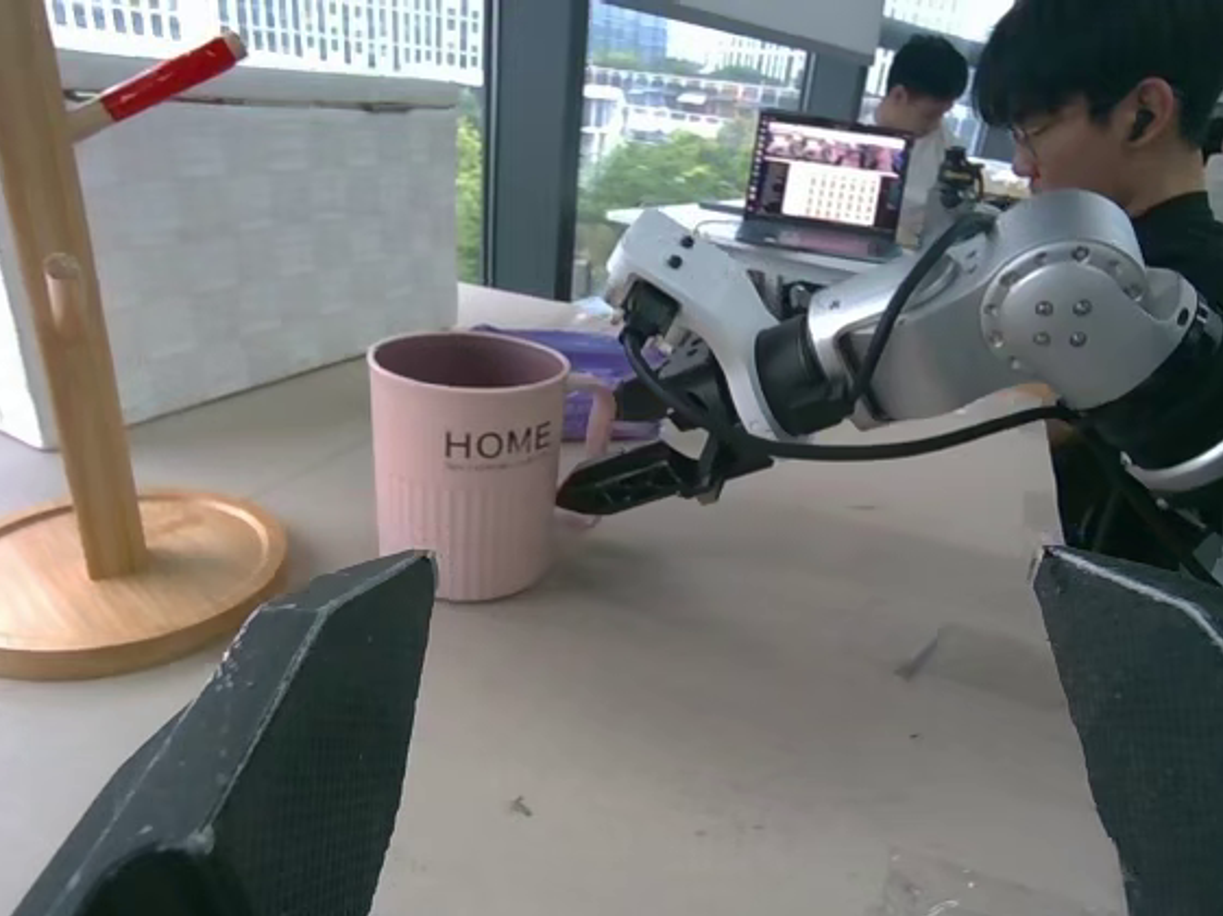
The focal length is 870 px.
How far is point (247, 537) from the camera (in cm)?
35.8
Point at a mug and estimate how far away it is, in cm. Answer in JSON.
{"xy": [474, 491], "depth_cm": 30.8}
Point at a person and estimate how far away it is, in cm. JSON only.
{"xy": [1117, 131], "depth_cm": 81.2}
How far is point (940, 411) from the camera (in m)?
0.32
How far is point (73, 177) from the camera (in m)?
0.26
